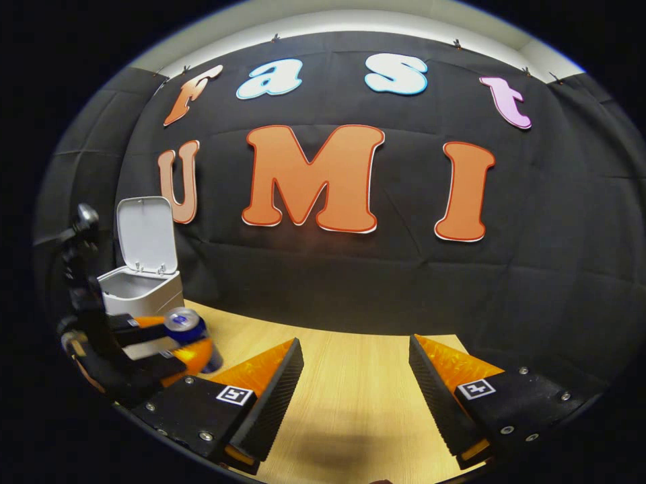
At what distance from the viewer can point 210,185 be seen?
55.6cm

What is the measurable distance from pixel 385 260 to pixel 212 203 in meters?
0.517

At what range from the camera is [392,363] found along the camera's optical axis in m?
0.452

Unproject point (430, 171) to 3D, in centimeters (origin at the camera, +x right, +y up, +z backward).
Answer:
(24.3, 19.1, -42.8)

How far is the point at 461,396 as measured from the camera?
52 millimetres

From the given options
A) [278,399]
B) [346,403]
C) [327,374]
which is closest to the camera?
[278,399]

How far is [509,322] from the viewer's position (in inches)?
18.09

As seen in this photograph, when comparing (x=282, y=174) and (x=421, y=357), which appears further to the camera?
(x=282, y=174)

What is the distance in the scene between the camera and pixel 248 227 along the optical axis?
1.832ft

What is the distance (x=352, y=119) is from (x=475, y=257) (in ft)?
1.653

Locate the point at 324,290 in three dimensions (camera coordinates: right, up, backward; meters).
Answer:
(0.001, -0.147, -0.566)

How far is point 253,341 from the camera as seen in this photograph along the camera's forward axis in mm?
539

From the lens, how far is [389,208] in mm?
469

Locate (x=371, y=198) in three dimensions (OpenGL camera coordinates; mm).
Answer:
(109, 113, -472)

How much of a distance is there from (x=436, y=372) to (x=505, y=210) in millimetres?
548

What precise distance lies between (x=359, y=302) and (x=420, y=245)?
0.795ft

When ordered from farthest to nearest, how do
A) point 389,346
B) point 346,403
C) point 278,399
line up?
point 389,346
point 346,403
point 278,399

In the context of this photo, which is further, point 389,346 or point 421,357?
point 389,346

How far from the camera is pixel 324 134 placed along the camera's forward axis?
1.509 ft

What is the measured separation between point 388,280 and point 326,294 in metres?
0.175

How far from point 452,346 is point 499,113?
80.2 centimetres

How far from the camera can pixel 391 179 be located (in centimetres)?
45.3

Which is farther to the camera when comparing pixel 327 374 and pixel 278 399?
pixel 327 374
